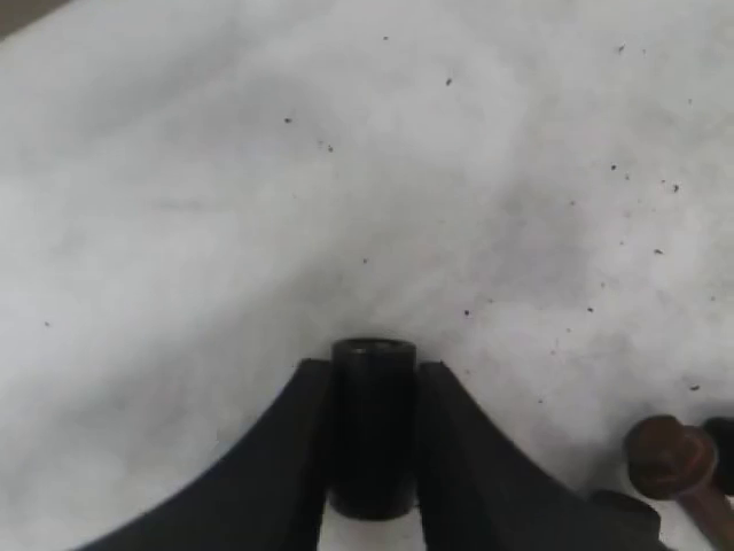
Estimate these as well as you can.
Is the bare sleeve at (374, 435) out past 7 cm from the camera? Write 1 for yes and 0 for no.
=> 1
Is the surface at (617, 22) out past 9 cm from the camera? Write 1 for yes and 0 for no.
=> 1
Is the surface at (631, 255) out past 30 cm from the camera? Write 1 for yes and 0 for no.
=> 0
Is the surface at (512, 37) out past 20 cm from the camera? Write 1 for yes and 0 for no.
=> 0
